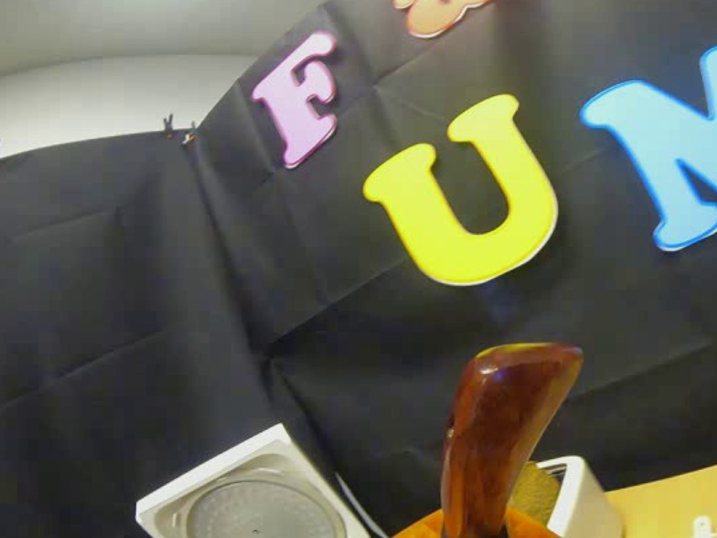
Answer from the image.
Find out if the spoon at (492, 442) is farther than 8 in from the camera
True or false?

False.

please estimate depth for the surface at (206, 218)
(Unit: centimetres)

141.9 cm.

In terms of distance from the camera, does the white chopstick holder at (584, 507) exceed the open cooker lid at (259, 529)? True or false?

False.

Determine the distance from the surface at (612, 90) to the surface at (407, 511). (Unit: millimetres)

1191 mm.

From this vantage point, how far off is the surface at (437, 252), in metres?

0.815 m.

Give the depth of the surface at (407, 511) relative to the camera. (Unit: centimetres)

96.5 cm.

